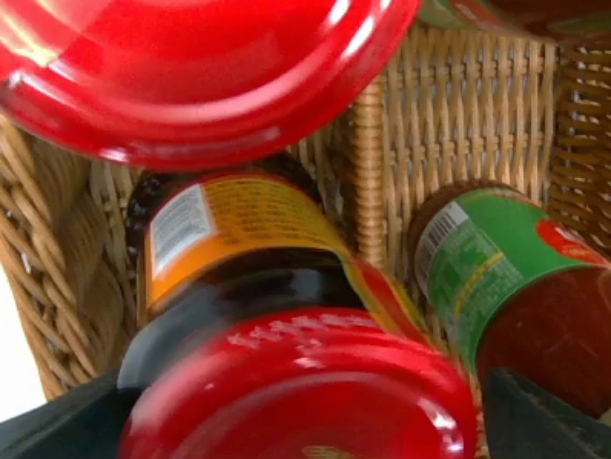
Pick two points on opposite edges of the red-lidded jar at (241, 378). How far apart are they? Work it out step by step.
Physical span ≈ 6.7 cm
Opposite edges: (120, 378), (461, 378)
Apparent span = 461 - 120 = 341 px
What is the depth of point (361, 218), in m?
0.177
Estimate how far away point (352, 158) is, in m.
0.172
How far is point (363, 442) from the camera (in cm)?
10.4
